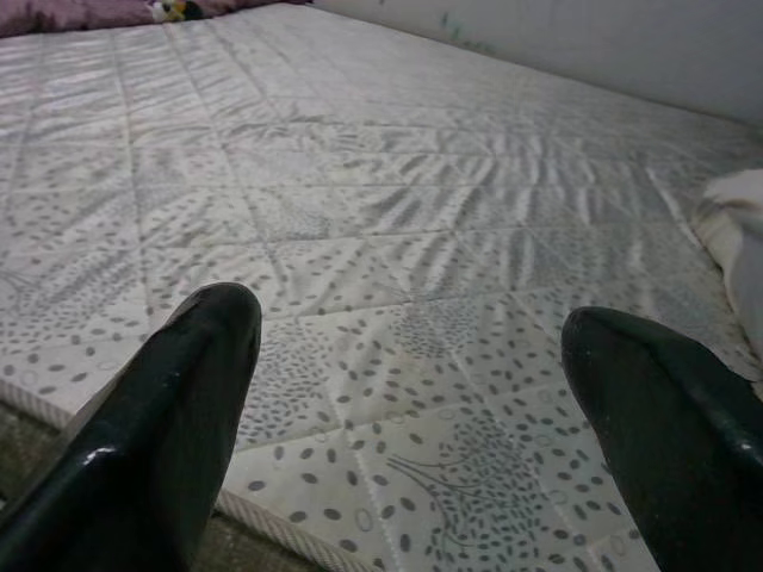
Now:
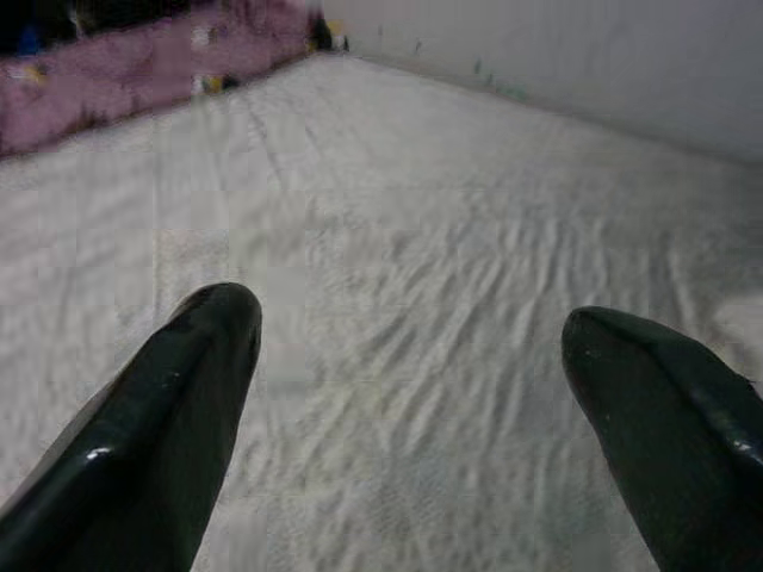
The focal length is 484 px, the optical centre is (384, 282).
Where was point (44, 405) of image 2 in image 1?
[6, 238]
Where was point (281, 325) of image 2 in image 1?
[276, 190]
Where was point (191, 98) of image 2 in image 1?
[150, 22]
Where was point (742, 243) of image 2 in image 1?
[709, 165]
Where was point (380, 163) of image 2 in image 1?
[359, 83]
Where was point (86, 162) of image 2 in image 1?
[35, 54]
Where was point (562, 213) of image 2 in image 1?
[543, 132]
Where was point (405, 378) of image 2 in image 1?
[415, 237]
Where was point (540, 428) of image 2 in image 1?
[558, 280]
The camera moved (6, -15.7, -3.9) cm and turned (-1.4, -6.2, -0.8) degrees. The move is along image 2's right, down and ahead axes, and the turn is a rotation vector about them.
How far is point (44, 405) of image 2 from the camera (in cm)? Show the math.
Same point in image 1: (6, 238)
Lens distortion: small
Without the rotation = (6, 238) rotated by (1.4, 6.2, 0.8) degrees = (84, 225)
Shift in y = 225 - 405 = -180 px
Pixels from centre = 225 - 282 = -57 px
Depth = (focal length * move down - pixels from centre * move ahead) / shift = (484 * (-15.7) - (-57) * (-3.9)) / (-180) = (-7598.8 - 222.3) / (-180) = -7821.1 / (-180) = 43.5 cm
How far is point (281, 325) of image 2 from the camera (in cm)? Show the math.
Same point in image 1: (276, 190)
Lens distortion: small
Without the rotation = (276, 190) rotated by (1.4, 6.2, 0.8) degrees = (331, 178)
Shift in y = 178 - 325 = -147 px
Pixels from centre = 178 - 282 = -104 px
Depth = (focal length * move down - pixels from centre * move ahead) / shift = (484 * (-15.7) - (-104) * (-3.9)) / (-147) = (-7598.8 - 405.6) / (-147) = -8004.4 / (-147) = 54.5 cm
